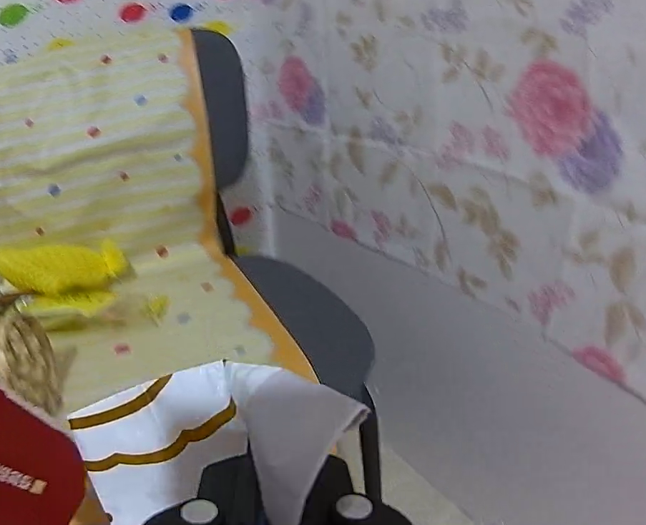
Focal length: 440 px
What's the straight distance from the spot at pixel (126, 487) over to the chair at (310, 307)? Tell me briefly. -> It comes to 0.334 m.
Camera-to-chair at (310, 307) range? Tell me briefly. -> 0.461 m.
What's the camera depth reading for the spot at pixel (501, 167)? Tell me briefly. -> The camera is 0.507 m from the spot at pixel (501, 167).
What depth does the camera see the spot at pixel (616, 505) at? Tell me briefly. -> Looks like 0.429 m.
What distance separates the spot at pixel (126, 487) from the camera? Tell me briefly. -> I'd estimate 0.133 m.
